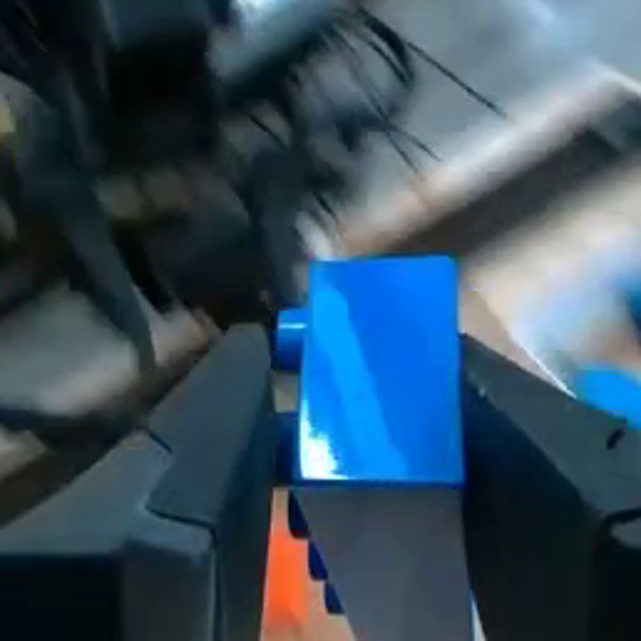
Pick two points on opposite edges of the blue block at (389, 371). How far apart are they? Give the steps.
Physical size ≈ 1.9 cm
Opposite edges: (301, 371), (458, 371)
Size in pixels = 458 − 301 = 157 px
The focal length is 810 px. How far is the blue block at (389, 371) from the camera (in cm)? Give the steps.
Distance = focal length × physical size / size in pixels = 810 × 1.9 / 157 = 9.8 cm
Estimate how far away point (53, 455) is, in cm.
75.1
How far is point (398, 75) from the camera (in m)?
1.494
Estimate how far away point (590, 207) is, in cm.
65.1
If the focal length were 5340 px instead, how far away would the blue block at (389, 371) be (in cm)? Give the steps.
Distance = focal length × physical size / size in pixels = 5340 × 1.9 / 157 = 64.6 cm
